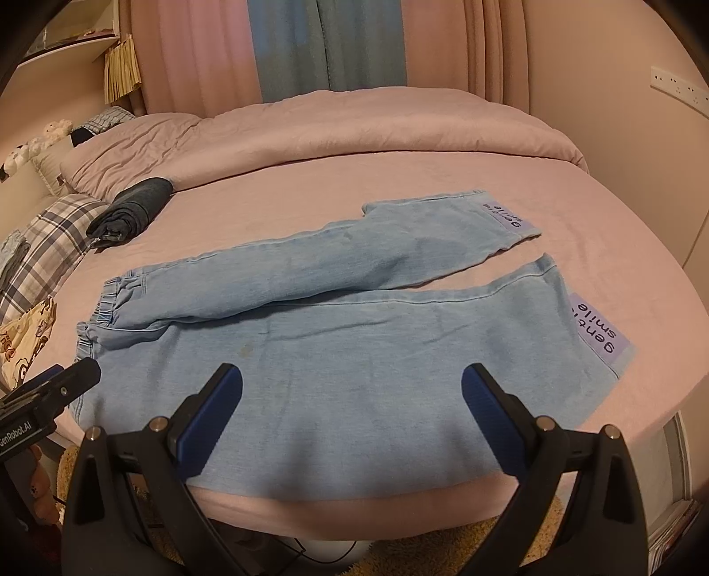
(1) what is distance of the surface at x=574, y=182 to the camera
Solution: 18 in
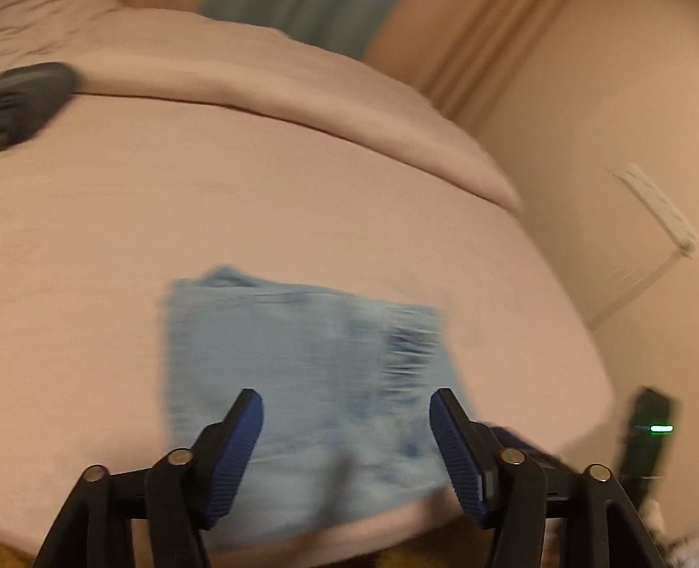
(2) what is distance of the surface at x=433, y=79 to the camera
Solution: 51 in
